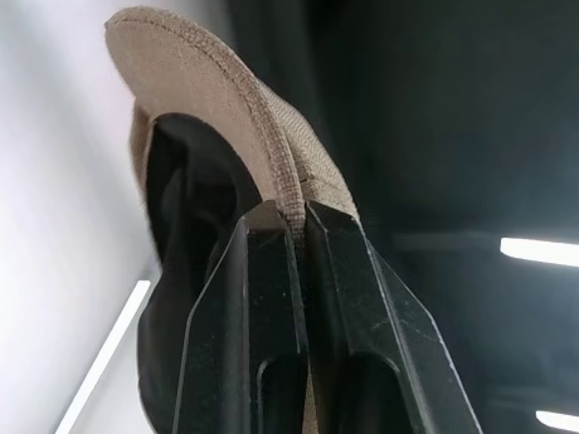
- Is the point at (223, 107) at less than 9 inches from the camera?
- yes
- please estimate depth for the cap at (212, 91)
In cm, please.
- Looks like 11 centimeters.
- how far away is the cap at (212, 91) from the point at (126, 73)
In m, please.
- Approximately 0.06 meters.
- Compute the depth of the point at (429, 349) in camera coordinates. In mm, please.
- 68 millimeters from the camera.
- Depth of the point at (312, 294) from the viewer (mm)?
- Maybe 75 millimeters.
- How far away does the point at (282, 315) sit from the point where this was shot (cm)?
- The depth is 7 centimeters.
